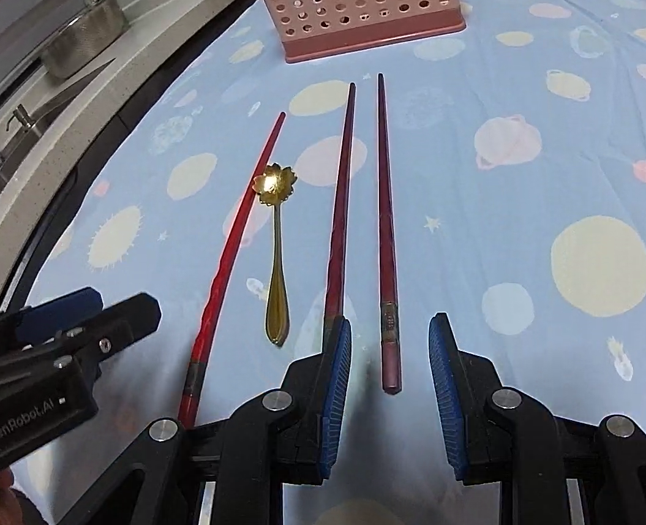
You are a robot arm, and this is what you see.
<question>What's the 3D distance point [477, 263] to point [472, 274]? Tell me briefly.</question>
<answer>0.007 metres or so.</answer>
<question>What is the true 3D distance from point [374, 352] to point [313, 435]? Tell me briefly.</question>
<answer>I get 0.087 metres.</answer>
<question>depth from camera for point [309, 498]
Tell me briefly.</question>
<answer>Its depth is about 0.133 metres.</answer>
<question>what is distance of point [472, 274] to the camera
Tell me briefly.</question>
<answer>Point [472, 274] sits about 0.161 metres away.</answer>
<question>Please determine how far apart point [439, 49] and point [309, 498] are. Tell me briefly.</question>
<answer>approx 0.328 metres</answer>
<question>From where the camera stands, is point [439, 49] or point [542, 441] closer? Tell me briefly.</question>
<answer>Point [542, 441] is closer.</answer>
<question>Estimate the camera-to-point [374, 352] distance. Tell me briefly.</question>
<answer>0.159 metres.</answer>
